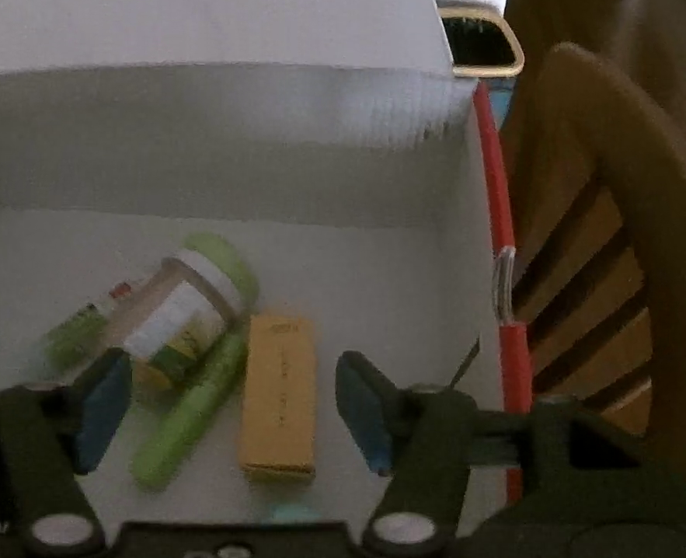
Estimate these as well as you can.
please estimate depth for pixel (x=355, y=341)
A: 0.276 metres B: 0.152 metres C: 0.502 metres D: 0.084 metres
A
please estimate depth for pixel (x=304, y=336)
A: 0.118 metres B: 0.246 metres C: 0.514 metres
B
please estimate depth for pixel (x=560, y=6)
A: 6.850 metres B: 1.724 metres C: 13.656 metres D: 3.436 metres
B
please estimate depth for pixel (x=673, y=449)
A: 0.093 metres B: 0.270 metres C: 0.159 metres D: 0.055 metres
B
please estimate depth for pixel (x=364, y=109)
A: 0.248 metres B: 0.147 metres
A
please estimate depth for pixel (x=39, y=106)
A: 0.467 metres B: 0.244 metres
B
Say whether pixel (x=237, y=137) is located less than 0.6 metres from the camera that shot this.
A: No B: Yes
B
